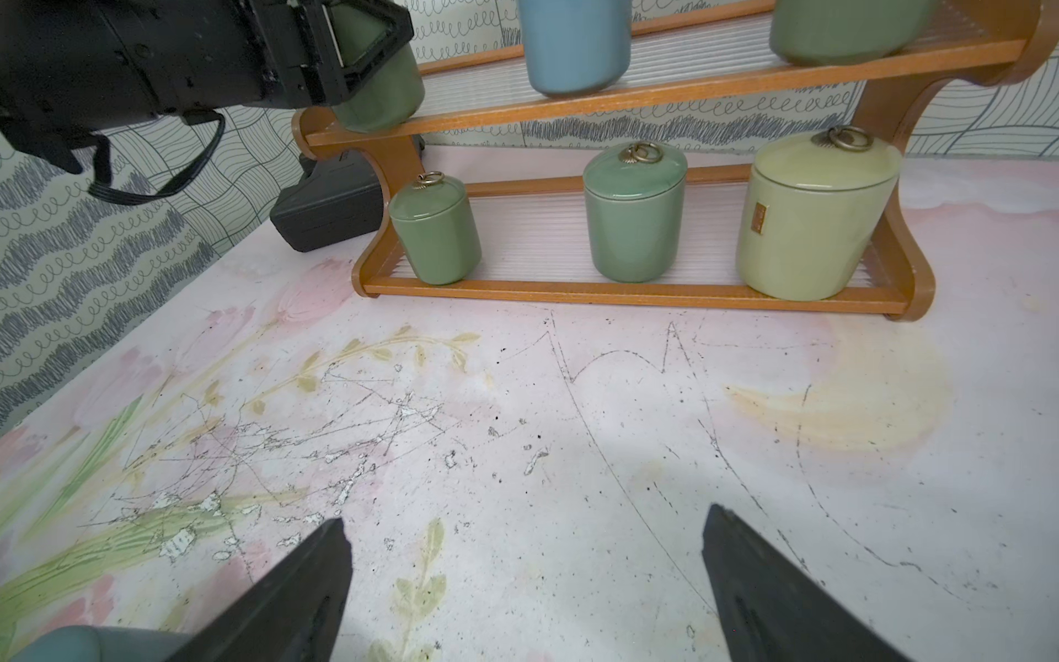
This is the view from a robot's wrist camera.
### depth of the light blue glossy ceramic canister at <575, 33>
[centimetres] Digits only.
23.1

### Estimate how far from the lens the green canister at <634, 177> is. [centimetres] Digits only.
27.5

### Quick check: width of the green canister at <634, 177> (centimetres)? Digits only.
7.5

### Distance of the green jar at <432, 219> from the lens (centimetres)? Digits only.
32.6

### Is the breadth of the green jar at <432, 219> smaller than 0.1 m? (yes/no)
Yes.

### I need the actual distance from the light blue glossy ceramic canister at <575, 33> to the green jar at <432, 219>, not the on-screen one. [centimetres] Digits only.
16.9

